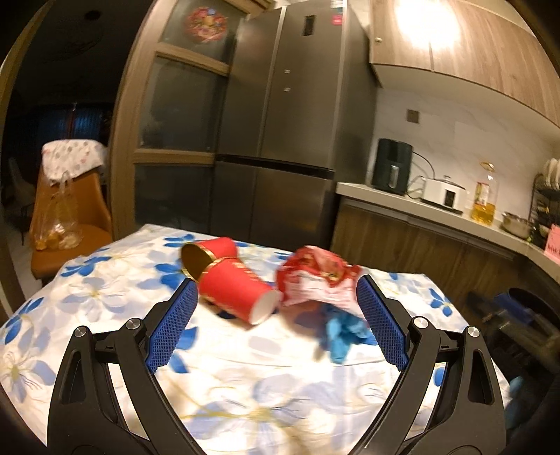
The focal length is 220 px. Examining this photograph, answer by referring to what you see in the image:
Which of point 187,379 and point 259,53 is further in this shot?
point 259,53

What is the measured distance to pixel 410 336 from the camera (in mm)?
61

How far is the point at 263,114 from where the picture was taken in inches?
36.69

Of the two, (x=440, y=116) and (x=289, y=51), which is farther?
(x=440, y=116)

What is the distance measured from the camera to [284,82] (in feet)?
2.727

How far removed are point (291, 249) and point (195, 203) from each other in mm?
681

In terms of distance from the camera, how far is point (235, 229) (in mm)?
1162

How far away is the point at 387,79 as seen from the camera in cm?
98.6

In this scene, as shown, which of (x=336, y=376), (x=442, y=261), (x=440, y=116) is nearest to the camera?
(x=336, y=376)

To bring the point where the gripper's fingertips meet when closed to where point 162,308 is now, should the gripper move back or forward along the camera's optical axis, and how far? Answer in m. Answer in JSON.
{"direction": "back", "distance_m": 0.051}

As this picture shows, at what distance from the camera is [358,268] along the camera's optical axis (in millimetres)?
269

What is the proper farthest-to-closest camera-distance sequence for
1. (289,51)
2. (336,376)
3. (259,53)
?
(259,53), (289,51), (336,376)

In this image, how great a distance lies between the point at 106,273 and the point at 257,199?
826 mm

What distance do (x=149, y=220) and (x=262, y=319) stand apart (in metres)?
1.038

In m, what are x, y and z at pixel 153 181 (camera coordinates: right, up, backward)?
(-0.655, 0.218, -0.976)

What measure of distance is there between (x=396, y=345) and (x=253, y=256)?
1.258 ft

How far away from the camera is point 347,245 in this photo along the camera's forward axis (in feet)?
3.078

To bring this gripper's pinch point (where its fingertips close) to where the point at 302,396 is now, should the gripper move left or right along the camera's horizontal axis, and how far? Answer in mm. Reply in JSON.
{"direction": "right", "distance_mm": 23}

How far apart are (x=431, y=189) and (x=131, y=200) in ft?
4.994

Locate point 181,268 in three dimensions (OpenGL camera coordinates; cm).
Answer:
(-15.8, -7.6, -32.2)

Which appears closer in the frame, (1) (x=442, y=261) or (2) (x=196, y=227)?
(1) (x=442, y=261)

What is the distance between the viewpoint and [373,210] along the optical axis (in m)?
0.843

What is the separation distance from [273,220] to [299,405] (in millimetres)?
874

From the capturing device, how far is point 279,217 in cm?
97.4

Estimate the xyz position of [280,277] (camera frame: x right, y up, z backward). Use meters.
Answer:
(0.003, -0.064, -0.248)

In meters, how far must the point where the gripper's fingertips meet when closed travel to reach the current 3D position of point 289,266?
0.116

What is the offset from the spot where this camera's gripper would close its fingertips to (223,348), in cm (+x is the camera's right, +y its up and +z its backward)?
(-5.8, -9.8, -6.3)
